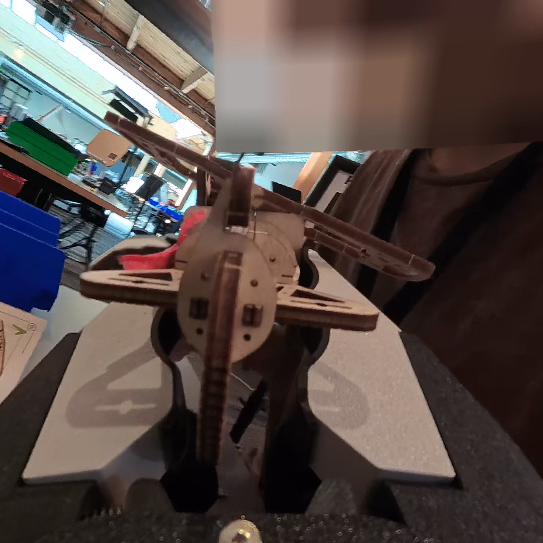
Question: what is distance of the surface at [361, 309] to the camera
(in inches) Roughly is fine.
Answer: approximately 3 inches

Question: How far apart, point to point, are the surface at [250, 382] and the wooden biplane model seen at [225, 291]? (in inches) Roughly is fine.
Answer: approximately 56 inches

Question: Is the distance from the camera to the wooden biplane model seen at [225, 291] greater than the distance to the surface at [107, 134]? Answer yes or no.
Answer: no

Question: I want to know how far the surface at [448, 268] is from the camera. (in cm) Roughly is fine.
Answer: approximately 29 centimetres

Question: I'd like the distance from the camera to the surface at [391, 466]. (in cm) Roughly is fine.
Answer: approximately 6 centimetres

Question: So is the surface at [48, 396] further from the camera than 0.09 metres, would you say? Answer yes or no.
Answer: no

